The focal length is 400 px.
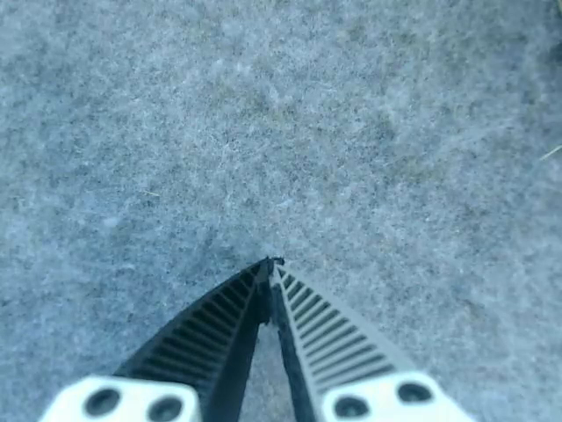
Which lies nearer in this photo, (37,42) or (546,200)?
(546,200)

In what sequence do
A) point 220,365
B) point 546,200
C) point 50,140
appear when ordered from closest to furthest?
point 220,365 → point 546,200 → point 50,140

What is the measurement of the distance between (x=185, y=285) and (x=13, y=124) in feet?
0.299

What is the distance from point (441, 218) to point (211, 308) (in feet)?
0.261

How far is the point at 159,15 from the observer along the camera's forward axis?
0.149 m

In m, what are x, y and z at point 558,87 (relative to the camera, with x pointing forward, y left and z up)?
(0.132, -0.092, 0.041)

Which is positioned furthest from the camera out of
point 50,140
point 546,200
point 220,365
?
point 50,140

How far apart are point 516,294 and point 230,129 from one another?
109 millimetres

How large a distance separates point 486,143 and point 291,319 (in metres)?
0.089

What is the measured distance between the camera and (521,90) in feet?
0.435

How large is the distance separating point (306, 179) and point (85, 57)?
0.096 meters

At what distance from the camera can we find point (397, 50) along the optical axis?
0.454 ft

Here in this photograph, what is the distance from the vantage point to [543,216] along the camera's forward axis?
128mm

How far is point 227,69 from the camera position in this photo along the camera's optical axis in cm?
14.4

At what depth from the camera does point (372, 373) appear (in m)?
0.078

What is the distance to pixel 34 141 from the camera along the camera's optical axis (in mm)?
149

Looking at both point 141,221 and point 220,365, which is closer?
point 220,365

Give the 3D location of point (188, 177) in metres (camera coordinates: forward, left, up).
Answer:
(0.141, 0.033, 0.013)

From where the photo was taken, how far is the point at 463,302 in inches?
5.03

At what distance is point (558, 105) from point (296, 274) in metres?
0.103

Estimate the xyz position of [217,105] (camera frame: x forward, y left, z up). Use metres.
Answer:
(0.143, 0.023, 0.039)

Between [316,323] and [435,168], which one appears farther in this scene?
[435,168]

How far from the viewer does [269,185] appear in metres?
0.138
